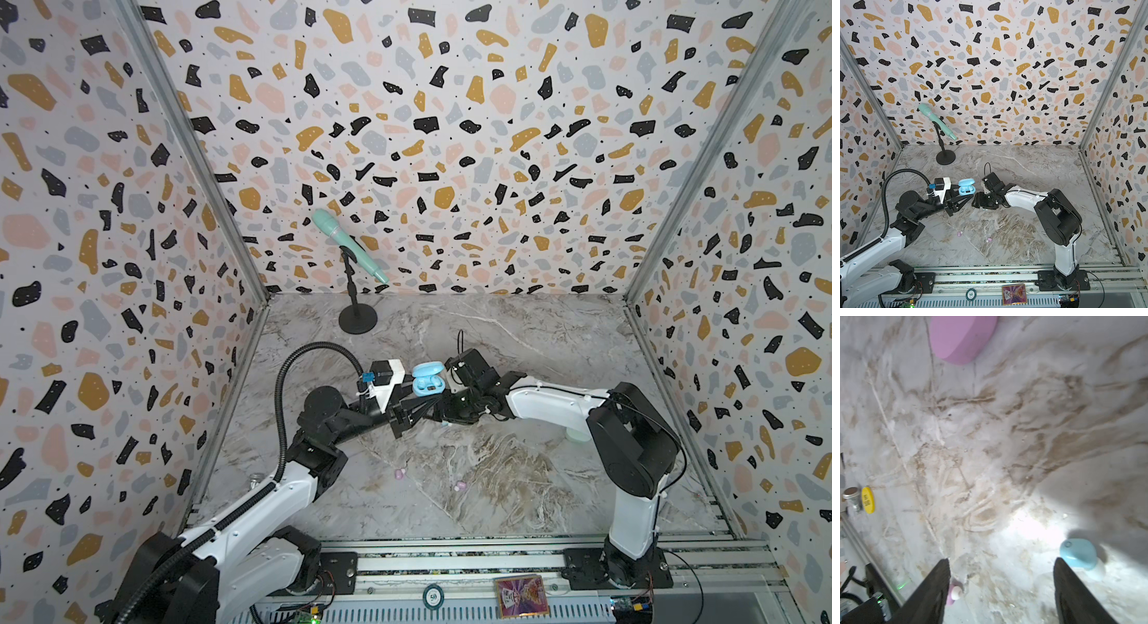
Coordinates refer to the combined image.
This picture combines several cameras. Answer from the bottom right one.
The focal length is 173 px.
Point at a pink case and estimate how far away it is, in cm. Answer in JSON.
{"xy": [961, 338], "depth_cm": 12.2}
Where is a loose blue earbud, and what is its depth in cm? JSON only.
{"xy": [1077, 552], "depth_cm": 10.9}
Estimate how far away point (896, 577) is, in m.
0.313
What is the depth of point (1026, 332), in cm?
11.9
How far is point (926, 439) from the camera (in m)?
0.203
